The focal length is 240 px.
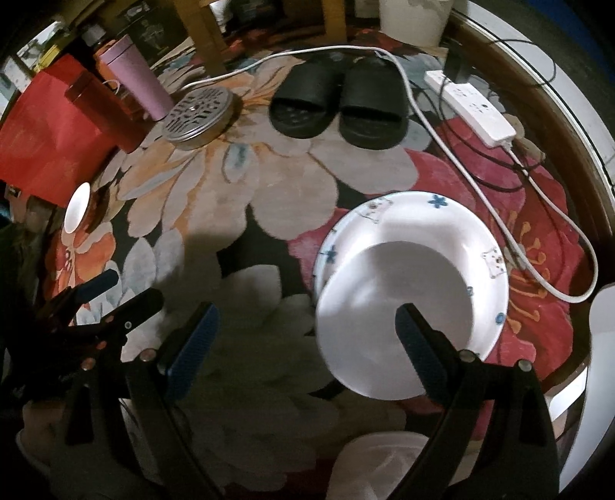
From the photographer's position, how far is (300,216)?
0.282m

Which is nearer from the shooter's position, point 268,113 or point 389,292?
point 389,292

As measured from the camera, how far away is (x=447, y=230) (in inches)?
8.25

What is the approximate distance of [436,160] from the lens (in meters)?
0.278

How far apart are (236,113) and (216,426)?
479 mm

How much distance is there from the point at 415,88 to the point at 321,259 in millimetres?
367

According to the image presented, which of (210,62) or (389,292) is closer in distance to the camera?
(389,292)

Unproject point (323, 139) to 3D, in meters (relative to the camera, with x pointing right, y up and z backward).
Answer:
(0.028, 0.150, -0.311)

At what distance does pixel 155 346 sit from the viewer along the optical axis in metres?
0.260

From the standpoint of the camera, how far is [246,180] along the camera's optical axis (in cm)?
30.8

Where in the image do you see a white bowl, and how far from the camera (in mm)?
(384,292), 166 mm

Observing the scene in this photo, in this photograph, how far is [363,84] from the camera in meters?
0.273

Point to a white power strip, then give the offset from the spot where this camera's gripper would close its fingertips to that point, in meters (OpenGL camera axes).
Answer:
(472, 108), offset (0.281, 0.265, -0.138)

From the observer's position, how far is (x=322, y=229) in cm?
27.3

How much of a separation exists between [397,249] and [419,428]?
0.218 m

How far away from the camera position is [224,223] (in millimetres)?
294

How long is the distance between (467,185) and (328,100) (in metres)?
0.228

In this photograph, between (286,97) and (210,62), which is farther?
(210,62)

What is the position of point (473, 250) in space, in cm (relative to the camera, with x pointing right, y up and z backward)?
(17.4, -0.6, -19.7)
